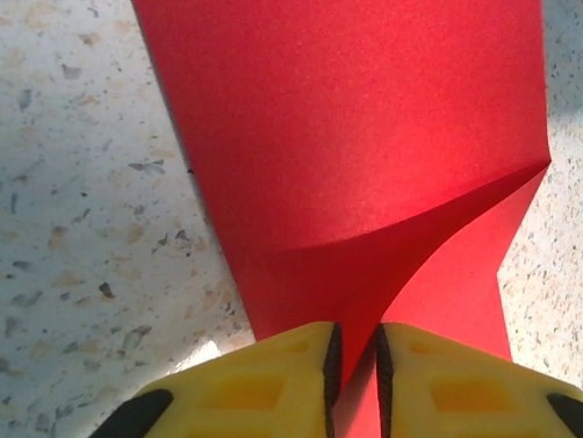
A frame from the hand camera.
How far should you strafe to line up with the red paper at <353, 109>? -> For the red paper at <353, 109>: 0.2 centimeters to the left.
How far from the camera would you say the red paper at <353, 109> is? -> About 12.4 centimeters from the camera.
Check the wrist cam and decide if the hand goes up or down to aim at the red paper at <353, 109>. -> Up, in the camera frame.
